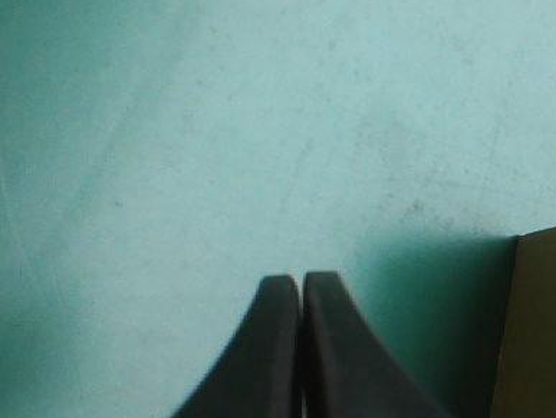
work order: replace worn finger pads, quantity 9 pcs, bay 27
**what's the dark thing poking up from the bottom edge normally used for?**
It's normally used for gripping and picking things up.

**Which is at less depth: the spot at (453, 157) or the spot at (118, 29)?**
spot at (118, 29)

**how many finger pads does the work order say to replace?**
It says to replace 9 pcs.

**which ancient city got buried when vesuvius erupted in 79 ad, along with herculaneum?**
pompeii

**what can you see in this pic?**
There's a pale teal surface with some specks and shadows, a brownish box-like object at the right edge, and two dark gripper fingers at the bottom.

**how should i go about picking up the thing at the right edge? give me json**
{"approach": "move right first, since only part of it is in view", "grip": "open the jaws and close gently on two opposite sides", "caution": "check its full shape before lifting"}

